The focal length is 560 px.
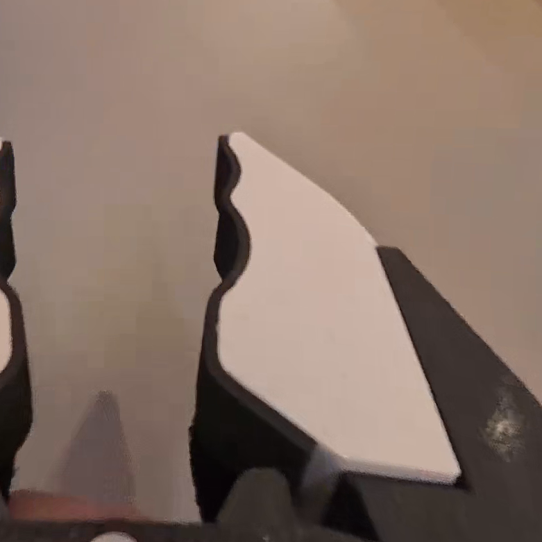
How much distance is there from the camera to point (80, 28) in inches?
9.92

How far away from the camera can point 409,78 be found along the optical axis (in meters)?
0.339

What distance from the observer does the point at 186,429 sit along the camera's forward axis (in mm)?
206

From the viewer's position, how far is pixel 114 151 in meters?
0.234

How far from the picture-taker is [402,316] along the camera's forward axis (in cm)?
8.8

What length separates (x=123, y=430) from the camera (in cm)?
19.5

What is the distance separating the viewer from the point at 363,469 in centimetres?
7.0
